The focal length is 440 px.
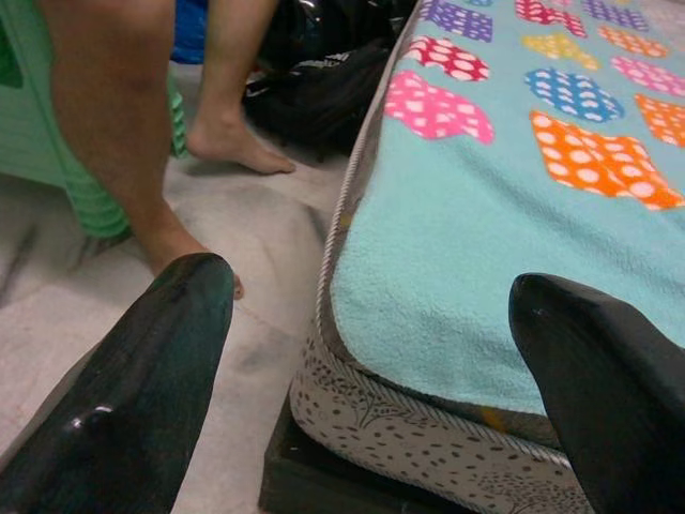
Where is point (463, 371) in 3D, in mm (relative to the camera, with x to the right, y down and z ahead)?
(66, 66, 250)

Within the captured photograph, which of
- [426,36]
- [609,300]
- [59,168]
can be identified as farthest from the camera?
[59,168]

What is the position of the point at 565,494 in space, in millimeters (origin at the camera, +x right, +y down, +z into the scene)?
(151, 165, 303)

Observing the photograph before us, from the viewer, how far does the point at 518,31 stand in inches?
28.16

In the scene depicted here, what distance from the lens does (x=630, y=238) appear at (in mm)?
350

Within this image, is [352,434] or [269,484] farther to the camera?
[269,484]

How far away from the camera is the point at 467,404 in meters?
0.272

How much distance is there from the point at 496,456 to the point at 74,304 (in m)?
0.679

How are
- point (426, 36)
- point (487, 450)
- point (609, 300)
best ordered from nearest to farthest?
1. point (609, 300)
2. point (487, 450)
3. point (426, 36)

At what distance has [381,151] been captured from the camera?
0.369m

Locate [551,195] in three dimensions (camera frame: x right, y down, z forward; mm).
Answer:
(174, -52, 373)

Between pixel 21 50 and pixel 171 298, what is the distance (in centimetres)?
65.9

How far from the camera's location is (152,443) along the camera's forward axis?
6.4cm

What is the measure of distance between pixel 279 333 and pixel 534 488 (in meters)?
0.475

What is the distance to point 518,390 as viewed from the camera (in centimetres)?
24.7

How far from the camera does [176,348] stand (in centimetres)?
6.9

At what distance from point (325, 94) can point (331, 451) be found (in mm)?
736

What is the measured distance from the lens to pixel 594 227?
0.350 metres

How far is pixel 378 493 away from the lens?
1.281 feet

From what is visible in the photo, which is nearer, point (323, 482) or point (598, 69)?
point (323, 482)

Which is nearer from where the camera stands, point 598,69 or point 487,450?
point 487,450

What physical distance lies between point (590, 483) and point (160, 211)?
70.2 centimetres

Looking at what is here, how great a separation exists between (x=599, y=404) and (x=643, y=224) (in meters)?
0.369
